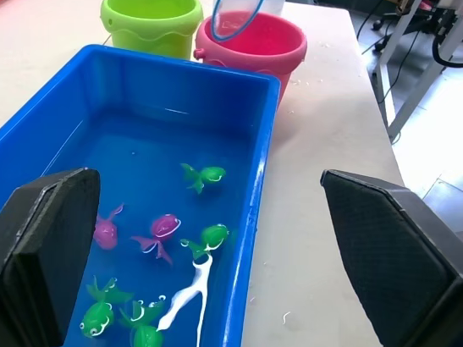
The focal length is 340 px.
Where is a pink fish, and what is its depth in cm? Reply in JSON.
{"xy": [168, 223], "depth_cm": 25.8}
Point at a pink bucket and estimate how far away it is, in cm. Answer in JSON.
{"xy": [270, 46], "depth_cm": 37.7}
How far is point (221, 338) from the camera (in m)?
0.156
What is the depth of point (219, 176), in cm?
29.6
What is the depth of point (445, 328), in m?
0.060
